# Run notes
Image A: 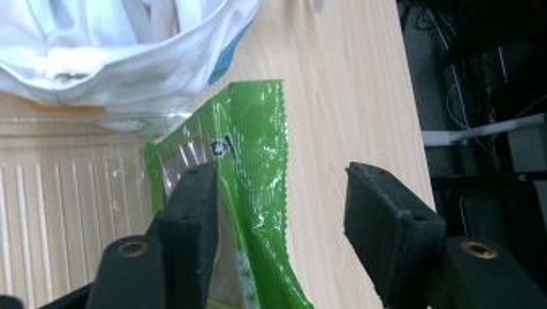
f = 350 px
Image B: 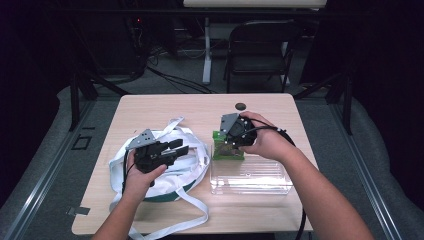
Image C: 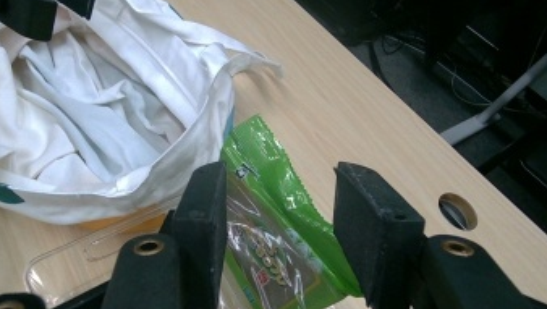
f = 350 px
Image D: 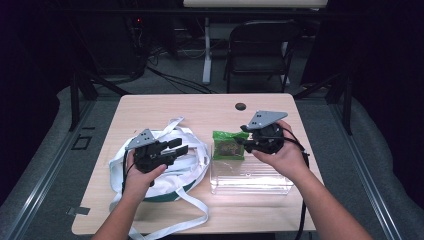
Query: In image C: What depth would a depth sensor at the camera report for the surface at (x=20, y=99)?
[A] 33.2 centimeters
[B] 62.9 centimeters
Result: [A] 33.2 centimeters
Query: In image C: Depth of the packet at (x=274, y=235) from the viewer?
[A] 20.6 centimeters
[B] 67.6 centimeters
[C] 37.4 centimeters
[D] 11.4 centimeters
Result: [A] 20.6 centimeters
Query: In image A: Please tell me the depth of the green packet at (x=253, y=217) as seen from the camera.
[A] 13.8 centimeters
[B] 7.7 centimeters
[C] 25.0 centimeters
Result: [A] 13.8 centimeters
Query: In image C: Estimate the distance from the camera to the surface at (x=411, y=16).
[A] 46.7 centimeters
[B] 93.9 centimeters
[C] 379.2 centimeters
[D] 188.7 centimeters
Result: [D] 188.7 centimeters
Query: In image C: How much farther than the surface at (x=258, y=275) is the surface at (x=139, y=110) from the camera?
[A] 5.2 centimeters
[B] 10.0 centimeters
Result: [B] 10.0 centimeters
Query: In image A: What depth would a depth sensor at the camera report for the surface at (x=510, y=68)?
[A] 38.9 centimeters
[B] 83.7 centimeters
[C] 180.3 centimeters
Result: [C] 180.3 centimeters
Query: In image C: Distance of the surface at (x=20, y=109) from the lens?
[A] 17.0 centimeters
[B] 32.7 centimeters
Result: [B] 32.7 centimeters
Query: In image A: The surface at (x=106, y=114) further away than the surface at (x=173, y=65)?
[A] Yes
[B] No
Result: [A] Yes
